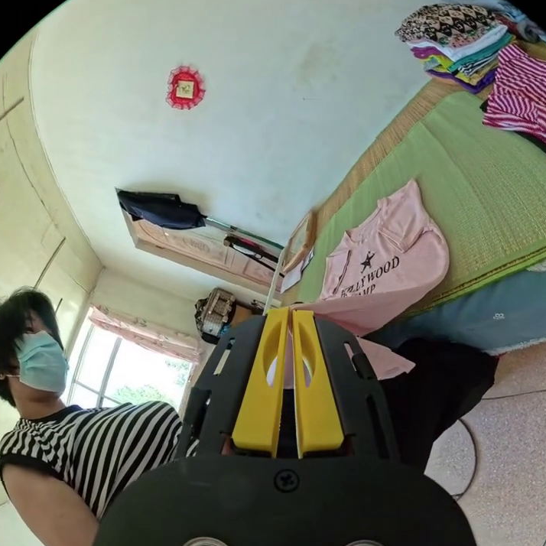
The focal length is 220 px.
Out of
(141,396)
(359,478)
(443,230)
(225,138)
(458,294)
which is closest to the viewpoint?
(359,478)

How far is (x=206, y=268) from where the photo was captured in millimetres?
2492

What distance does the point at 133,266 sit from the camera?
282.1 centimetres

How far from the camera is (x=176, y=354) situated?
2.780 m

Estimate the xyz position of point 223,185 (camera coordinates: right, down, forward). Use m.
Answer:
(-0.346, -0.622, 1.454)

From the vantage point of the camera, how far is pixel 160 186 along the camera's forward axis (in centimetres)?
153.8

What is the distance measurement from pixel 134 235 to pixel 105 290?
143.6cm

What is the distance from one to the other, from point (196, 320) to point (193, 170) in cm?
195.0

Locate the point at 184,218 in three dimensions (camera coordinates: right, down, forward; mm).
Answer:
(-688, -445, 1609)

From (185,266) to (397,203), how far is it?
2.348 metres

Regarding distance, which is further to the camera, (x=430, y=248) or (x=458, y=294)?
(x=430, y=248)

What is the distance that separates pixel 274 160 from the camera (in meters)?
1.226

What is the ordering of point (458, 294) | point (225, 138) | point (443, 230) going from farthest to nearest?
point (225, 138) > point (443, 230) > point (458, 294)

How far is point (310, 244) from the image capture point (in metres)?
1.278

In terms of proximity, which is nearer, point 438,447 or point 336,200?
point 438,447

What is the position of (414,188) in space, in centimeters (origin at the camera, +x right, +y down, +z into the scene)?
(39.4, -26.1, 51.7)

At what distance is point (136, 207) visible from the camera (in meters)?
1.585

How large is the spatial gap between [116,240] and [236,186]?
6.395 feet

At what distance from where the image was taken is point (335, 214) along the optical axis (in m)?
1.114

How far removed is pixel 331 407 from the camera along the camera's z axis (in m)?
0.060

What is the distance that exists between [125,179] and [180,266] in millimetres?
1255

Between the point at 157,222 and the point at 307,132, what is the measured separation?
1313 millimetres

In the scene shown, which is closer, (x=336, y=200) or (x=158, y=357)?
(x=336, y=200)
